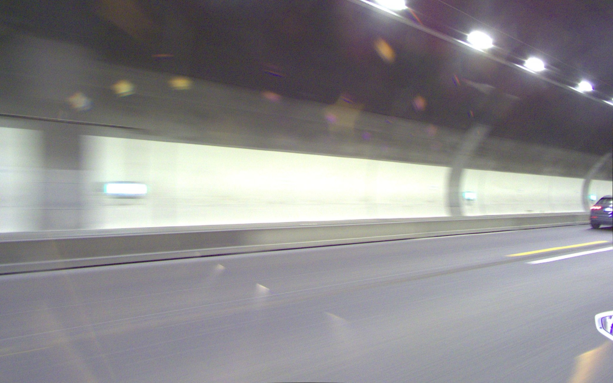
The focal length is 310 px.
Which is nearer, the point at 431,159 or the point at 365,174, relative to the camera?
the point at 365,174

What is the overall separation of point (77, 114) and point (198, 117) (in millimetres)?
3551

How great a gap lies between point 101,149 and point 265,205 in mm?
6137

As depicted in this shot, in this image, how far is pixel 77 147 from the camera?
1001 cm

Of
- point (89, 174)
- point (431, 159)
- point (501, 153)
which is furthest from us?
point (501, 153)

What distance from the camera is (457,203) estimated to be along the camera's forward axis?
2028 cm

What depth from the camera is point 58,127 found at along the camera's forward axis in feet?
31.5

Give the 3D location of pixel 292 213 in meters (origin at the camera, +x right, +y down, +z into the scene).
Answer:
(-0.72, 0.82, 13.98)

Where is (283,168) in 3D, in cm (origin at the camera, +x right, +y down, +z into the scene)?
(-113, -105, 1380)

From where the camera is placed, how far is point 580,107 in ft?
66.6

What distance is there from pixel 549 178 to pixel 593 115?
6.05m

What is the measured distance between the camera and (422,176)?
18341 millimetres

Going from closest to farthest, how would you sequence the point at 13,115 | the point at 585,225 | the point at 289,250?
the point at 289,250 < the point at 13,115 < the point at 585,225

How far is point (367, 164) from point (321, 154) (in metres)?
2.92

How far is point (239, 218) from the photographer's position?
12712mm

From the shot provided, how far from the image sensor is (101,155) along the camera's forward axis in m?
10.4

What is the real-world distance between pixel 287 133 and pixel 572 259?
32.9 ft

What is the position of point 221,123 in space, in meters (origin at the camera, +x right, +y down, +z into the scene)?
(-3.30, -2.52, 11.82)

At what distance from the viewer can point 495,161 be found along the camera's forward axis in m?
21.4

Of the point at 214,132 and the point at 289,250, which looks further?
the point at 214,132

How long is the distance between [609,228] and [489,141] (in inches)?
294

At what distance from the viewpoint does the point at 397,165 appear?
1718 cm

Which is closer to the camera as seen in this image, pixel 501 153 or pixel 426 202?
pixel 426 202
